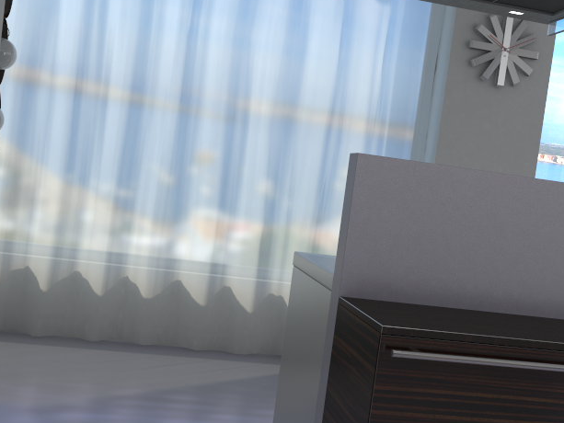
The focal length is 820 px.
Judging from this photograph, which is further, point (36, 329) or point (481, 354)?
point (36, 329)

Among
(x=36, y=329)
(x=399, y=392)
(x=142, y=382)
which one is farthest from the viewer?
(x=36, y=329)

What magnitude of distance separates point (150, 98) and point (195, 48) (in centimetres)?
44

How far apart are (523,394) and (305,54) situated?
3.71 metres

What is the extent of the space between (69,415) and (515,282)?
85.9 inches

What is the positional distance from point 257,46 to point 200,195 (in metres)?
1.05

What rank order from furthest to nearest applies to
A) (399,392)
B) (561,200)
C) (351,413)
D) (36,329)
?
(36,329), (561,200), (351,413), (399,392)

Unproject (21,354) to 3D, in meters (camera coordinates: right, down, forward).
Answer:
(-1.50, 0.83, 4.76)

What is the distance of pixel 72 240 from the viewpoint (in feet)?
17.3

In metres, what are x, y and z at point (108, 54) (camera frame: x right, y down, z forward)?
(-1.10, -0.99, 5.25)

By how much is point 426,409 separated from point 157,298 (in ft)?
11.4

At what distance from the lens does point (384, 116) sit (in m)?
5.56

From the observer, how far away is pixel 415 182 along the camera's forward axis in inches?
99.8

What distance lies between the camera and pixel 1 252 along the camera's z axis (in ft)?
16.9

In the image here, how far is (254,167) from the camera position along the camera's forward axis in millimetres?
5415

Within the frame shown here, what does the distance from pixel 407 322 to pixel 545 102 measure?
3943mm

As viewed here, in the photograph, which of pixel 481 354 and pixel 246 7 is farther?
pixel 246 7

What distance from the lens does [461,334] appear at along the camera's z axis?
82.0 inches

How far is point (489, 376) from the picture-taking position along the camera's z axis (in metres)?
2.11

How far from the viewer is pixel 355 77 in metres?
5.52

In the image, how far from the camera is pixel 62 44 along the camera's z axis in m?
5.20

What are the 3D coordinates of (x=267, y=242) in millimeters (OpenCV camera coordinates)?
(-97, 206, 5433)

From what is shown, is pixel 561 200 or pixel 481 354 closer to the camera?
pixel 481 354
